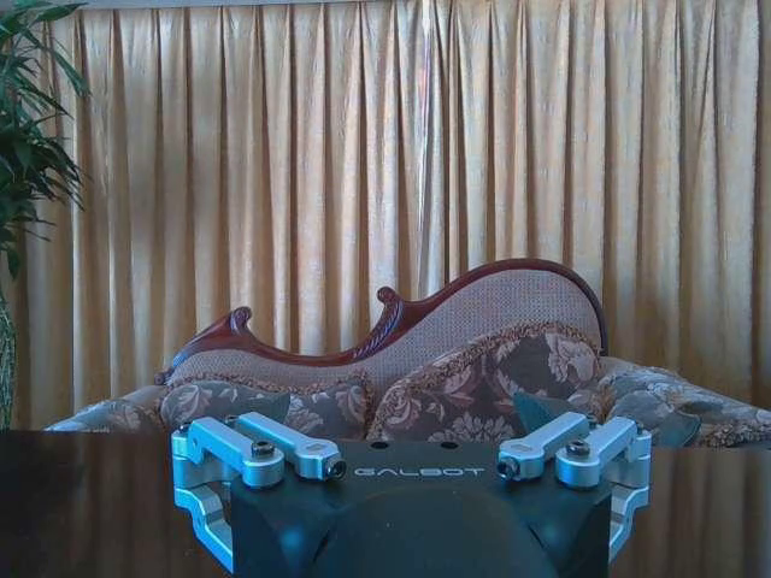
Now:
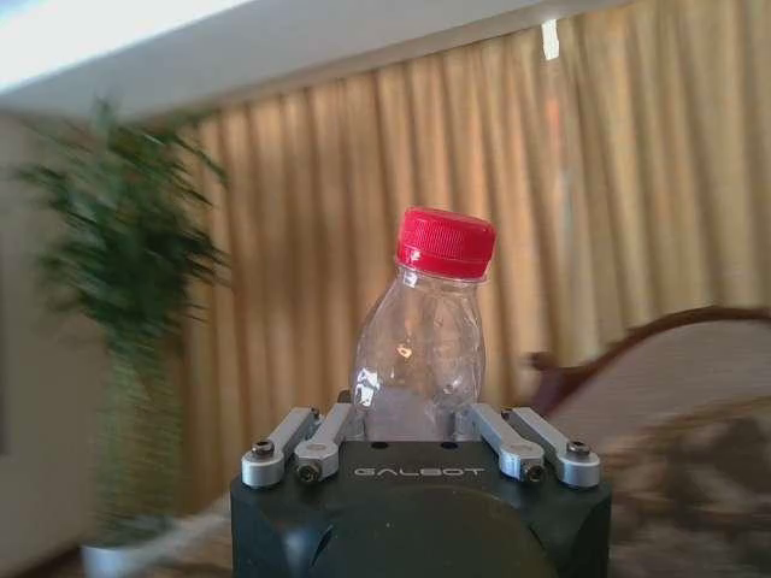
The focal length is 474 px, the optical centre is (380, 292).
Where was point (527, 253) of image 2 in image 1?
[388, 206]
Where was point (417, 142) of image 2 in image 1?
[297, 88]
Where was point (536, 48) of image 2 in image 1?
[415, 19]
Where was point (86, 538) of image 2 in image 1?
out of view
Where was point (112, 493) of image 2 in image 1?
out of view
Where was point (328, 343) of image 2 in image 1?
[192, 276]
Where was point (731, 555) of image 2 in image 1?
[509, 434]
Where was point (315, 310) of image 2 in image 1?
[180, 241]
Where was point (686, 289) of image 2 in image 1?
[508, 248]
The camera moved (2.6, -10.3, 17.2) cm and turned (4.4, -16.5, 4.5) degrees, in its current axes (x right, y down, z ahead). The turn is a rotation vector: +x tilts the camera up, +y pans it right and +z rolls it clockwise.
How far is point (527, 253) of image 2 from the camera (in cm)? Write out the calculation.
Match in image 1: (388, 206)
Lens distortion: small
Corrected for the turn = (388, 206) rotated by (-4.4, 16.5, -4.5) degrees = (522, 234)
Parallax in y = 234 − 253 = -19 px
Pixels from centre = 234 − 292 = -58 px
Depth = (focal length × move down − pixels from centre × move ahead) / parallax = (474 × (-10.3) − (-58) × 17.2) / (-19) = (-4882.2 − (-997.6)) / (-19) = -3884.6 / (-19) = 204.5 cm
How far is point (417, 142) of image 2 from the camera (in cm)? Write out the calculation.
Match in image 1: (297, 88)
Lens distortion: small
Corrected for the turn = (297, 88) rotated by (-4.4, 16.5, -4.5) degrees = (421, 134)
Parallax in y = 134 − 142 = -8 px, too small to triangulate
Estimated depth ≈ 225.4 cm
